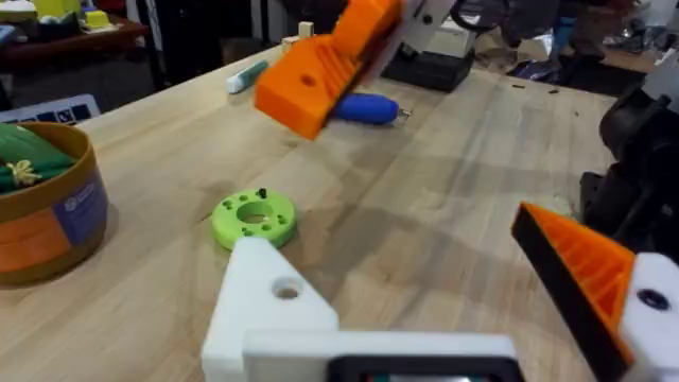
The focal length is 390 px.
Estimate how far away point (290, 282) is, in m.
0.138
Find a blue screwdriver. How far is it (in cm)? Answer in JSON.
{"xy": [365, 108], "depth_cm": 61.9}
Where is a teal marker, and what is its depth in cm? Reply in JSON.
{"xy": [246, 75], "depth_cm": 73.0}
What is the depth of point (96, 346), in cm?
30.1
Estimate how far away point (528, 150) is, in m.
0.601
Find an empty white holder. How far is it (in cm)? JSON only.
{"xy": [270, 308], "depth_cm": 12.6}
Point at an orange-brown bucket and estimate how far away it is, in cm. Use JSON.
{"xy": [44, 212], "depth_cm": 31.3}
